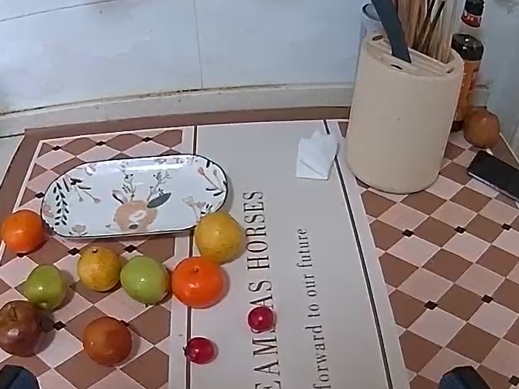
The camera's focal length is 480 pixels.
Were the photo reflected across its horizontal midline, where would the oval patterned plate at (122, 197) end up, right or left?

left

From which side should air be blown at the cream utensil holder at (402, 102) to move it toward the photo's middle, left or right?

right

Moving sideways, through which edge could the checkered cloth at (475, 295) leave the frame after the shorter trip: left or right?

right

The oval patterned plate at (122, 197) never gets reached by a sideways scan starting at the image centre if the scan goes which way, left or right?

right

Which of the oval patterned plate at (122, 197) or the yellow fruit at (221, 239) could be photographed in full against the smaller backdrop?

the yellow fruit

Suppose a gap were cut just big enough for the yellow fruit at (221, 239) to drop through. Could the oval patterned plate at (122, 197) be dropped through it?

no

